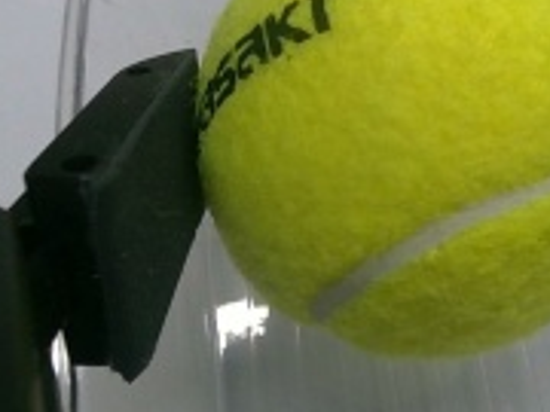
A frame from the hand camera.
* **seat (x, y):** Not found.
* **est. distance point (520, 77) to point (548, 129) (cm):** 0.6
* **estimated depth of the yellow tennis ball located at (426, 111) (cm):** 6.1
